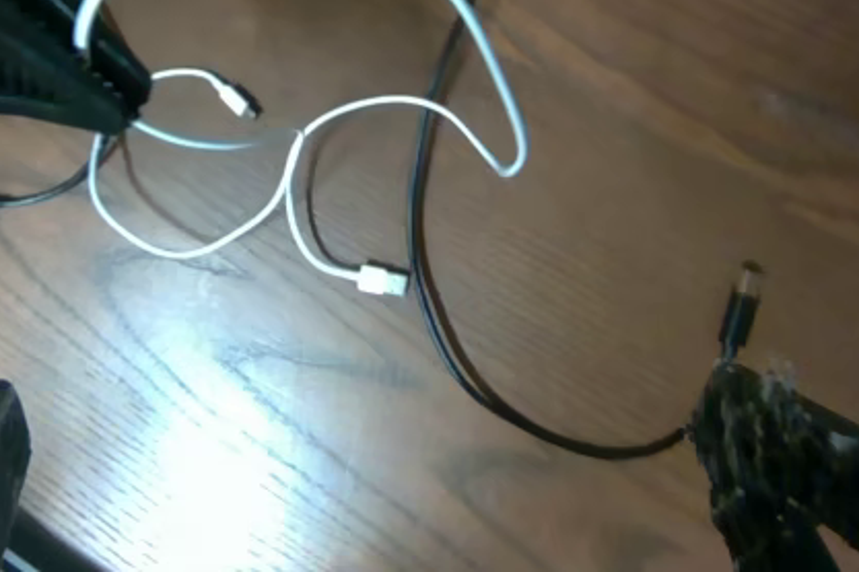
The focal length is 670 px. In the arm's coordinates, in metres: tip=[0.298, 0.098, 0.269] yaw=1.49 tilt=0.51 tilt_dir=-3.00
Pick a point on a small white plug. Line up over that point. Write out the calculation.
Small white plug: pixel (380, 282)
Going straight down, the gripper lands at: (408, 293)
Gap right in the image ≈ -0.016 m
Gap up in the image ≈ 0.006 m
Image right, in the arm's axes = (cos(yaw), sin(yaw)) = (cos(1.49), sin(1.49)) = (0.081, 0.997)
Image up, in the arm's axes = (-sin(yaw), cos(yaw)) = (-0.997, 0.081)
Move = gap right × image right + gap up × image up = -0.016 × (0.081, 0.997) + 0.006 × (-0.997, 0.081) = (-0.007, -0.015) m
Target = tip + move = (0.298, 0.098) + (-0.007, -0.015) = (0.291, 0.083) m
Distance to move = √((-0.007)² + (-0.015)²) = 0.017 m
Lined up before the move (within 0.02 m)? 0.017 < 0.02, so yes
